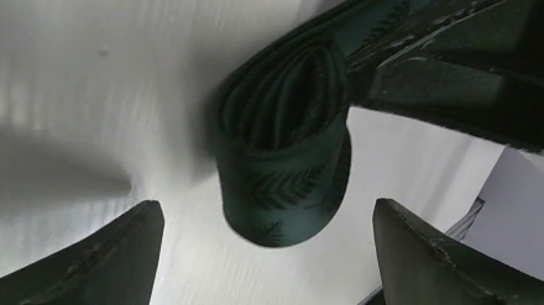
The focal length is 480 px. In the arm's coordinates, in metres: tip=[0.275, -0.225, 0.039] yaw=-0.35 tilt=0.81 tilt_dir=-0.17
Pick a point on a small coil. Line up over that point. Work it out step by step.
Small coil: pixel (286, 150)
Spot straight below the gripper: (263, 204)
Error right in the picture ≈ 0.008 m
Error up in the picture ≈ 0.018 m
Picture right, in the arm's axes = (cos(yaw), sin(yaw)) = (cos(-0.35), sin(-0.35)) = (0.939, -0.343)
Picture up, in the arm's axes = (-sin(yaw), cos(yaw)) = (0.343, 0.939)
Move = error right · picture right + error up · picture up = 0.008 · (0.939, -0.343) + 0.018 · (0.343, 0.939) = (0.014, 0.014) m
Target = tip + move = (0.275, -0.225) + (0.014, 0.014) = (0.289, -0.211) m
Length of the move = √(0.014² + 0.014²) = 0.01980 m
Lined up to begin with (within 0.02 m)? 0.01980 < 0.02, so yes
